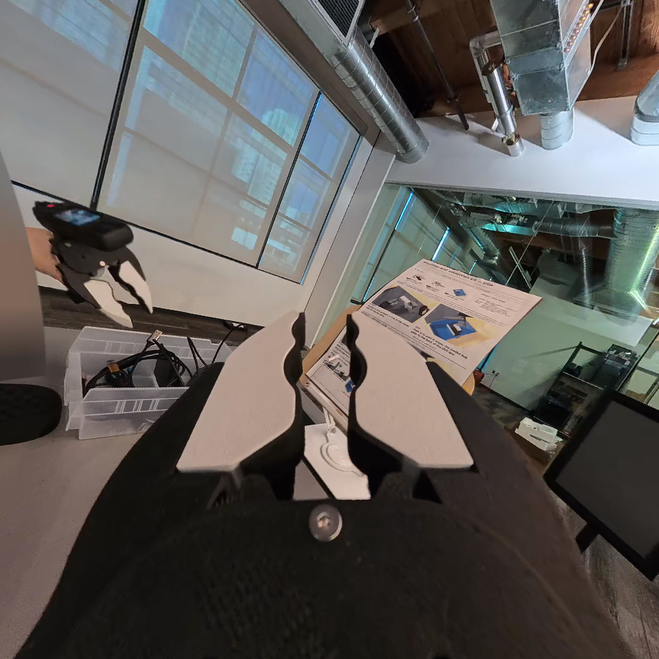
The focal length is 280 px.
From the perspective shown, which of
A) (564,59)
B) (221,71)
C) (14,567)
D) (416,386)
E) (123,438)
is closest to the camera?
(416,386)

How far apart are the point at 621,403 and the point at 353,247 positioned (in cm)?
318.0

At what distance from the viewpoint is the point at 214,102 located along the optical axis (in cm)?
247.4

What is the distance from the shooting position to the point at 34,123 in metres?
1.899

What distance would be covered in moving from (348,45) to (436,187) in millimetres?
1534

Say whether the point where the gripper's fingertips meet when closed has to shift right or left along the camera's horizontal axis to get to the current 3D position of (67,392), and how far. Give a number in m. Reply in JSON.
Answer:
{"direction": "left", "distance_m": 0.430}

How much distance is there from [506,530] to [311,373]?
591mm

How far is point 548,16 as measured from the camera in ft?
4.722

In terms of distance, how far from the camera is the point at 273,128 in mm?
2862

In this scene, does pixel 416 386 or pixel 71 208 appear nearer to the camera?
pixel 416 386

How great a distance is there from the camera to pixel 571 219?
346.4 cm

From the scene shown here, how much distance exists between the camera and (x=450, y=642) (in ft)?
0.124

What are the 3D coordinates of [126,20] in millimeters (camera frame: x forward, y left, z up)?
(1965, 1440, 2194)

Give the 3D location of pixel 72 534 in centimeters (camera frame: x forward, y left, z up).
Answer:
(31.8, 29.5, -23.5)

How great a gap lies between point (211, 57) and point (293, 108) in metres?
0.838

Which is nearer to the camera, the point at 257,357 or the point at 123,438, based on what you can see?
the point at 257,357

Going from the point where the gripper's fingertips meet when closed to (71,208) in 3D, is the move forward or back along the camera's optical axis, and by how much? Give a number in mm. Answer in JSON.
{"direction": "forward", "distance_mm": 210}

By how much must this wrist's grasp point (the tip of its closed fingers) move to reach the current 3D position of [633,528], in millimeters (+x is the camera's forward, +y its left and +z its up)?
(451, -657, -435)

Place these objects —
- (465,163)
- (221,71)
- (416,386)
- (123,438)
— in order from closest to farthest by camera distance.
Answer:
(416,386)
(123,438)
(221,71)
(465,163)

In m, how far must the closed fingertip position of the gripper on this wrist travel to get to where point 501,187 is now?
3.200

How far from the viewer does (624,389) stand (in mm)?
4861

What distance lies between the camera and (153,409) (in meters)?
0.471

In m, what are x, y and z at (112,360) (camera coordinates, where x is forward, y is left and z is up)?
(0.546, 0.428, -0.062)

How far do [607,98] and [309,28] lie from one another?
93.43 inches

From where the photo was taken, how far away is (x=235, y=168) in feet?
9.159

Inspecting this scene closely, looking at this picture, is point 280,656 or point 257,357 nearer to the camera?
point 280,656

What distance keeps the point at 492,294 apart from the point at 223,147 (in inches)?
118.34
